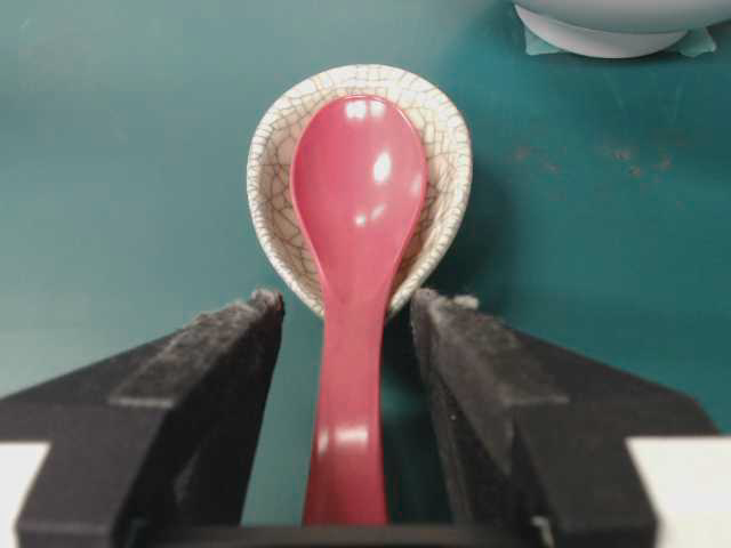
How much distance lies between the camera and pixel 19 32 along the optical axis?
0.964ft

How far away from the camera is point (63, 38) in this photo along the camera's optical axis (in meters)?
0.29

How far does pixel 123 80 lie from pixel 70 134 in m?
0.03

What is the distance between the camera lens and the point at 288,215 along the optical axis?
212mm

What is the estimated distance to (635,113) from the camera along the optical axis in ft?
0.81

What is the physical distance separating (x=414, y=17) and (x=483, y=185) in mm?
88

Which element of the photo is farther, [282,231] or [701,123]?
[701,123]

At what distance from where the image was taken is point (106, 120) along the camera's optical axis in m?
0.26

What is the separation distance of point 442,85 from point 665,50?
80 mm

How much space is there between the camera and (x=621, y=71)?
0.847ft

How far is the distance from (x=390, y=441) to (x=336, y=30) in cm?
16.7

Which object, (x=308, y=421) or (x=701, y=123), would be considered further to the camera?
(x=701, y=123)

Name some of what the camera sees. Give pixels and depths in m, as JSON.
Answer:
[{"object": "spoon", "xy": [355, 193], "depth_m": 0.207}]

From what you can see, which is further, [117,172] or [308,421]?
[117,172]

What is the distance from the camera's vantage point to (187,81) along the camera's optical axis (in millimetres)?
270

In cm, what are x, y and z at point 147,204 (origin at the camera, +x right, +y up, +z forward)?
(-6.8, 2.6, 23.7)

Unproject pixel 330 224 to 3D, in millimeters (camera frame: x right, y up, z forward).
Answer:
(-8, 16, 200)

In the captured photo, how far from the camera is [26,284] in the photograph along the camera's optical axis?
0.729 ft
